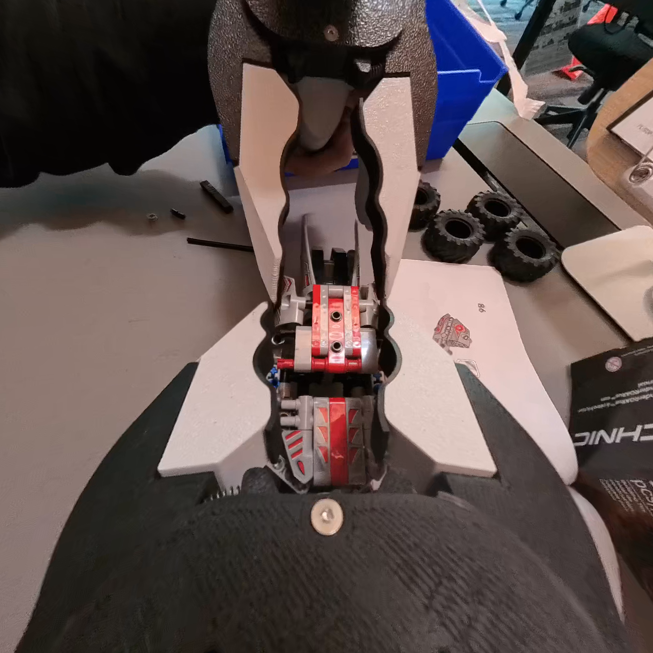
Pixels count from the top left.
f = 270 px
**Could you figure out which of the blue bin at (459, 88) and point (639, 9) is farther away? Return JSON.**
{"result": "point (639, 9)"}

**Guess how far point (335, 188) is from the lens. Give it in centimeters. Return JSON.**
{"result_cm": 32.4}

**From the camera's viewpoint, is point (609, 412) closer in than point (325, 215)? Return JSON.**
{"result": true}

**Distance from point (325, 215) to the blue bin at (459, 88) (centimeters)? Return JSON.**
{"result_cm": 18.3}

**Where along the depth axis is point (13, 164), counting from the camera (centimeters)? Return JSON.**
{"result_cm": 21.6}

